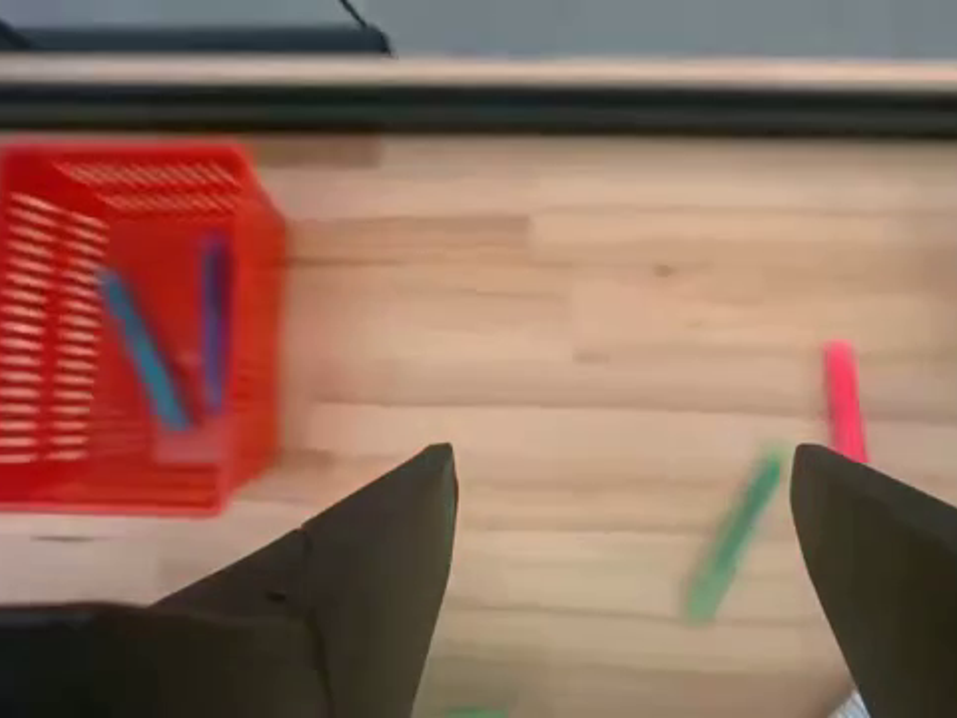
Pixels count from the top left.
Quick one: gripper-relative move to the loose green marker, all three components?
right by 6.5 cm, down by 12.1 cm, forward by 14.9 cm
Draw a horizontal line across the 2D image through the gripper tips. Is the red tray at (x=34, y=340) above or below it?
above
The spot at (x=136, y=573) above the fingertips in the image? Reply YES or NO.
NO
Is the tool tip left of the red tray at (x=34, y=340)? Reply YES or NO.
NO
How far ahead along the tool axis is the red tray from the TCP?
17.1 cm
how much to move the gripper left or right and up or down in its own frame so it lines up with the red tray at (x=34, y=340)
left by 24.5 cm, down by 3.4 cm
